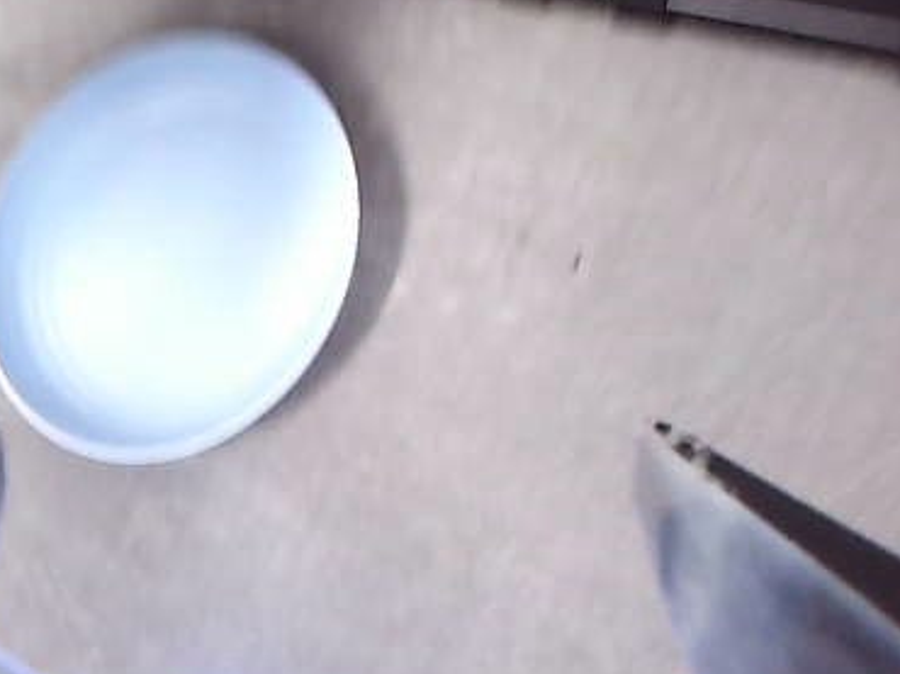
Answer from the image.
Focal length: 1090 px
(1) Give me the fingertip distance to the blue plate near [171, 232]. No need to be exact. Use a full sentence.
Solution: From the end effector fingertips to the blue plate it is 39 cm.
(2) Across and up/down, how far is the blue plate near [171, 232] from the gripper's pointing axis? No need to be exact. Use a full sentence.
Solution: The in-plane displacement from the gripper axis to the blue plate near [171, 232] amounts to 8 cm left and 11 cm down.
